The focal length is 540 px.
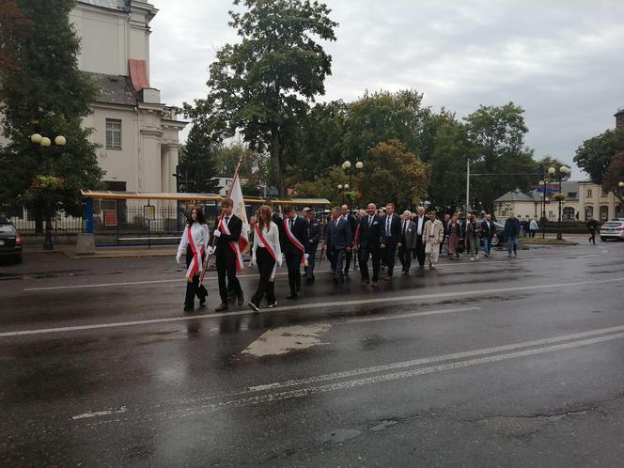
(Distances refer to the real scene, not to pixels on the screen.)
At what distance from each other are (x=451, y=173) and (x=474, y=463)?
223 feet

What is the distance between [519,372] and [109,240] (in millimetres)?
20940

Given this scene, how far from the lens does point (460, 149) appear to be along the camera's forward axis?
6731cm

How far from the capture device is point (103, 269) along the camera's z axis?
16484 millimetres

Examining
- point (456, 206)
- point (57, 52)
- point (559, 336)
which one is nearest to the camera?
point (559, 336)

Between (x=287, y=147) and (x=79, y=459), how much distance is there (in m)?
35.4

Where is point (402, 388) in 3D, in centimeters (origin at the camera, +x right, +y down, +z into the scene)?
(84, 143, 494)

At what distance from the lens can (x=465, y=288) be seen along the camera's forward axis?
461 inches

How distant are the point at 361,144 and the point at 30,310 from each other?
5279 cm

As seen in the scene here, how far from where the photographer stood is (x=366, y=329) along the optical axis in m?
7.47

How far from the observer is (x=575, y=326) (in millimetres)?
7715

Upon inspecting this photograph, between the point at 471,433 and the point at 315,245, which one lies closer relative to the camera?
the point at 471,433

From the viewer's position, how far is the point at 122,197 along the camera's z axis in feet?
76.8

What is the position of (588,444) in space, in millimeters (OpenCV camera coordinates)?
(1954, 1490, 3781)

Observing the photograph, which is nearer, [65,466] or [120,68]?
[65,466]

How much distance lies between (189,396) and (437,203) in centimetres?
7188

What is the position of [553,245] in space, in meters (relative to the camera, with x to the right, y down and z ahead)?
(14.17, 0.69, 31.48)

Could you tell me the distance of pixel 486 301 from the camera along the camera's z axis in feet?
32.7

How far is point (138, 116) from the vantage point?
40594 mm

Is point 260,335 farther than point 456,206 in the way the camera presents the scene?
No

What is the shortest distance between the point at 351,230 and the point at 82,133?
58.9ft

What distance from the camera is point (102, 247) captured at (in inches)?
908

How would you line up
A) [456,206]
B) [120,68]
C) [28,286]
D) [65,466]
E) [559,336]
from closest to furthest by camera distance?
[65,466] → [559,336] → [28,286] → [120,68] → [456,206]
